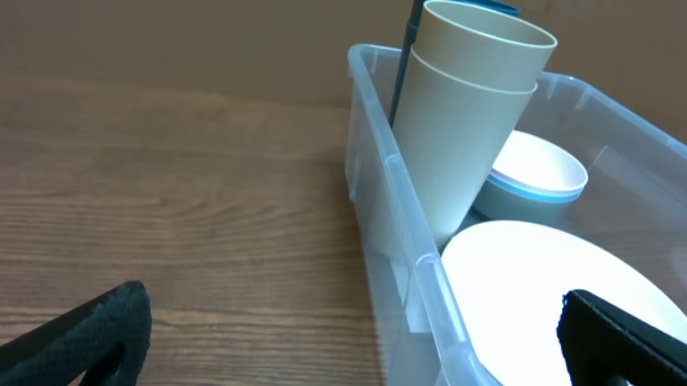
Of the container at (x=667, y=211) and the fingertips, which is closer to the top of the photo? the container at (x=667, y=211)
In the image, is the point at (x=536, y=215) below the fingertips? no
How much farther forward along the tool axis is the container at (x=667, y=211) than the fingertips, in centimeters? 22.6
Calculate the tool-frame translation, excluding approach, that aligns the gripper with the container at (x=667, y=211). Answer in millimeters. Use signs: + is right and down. +264, +126
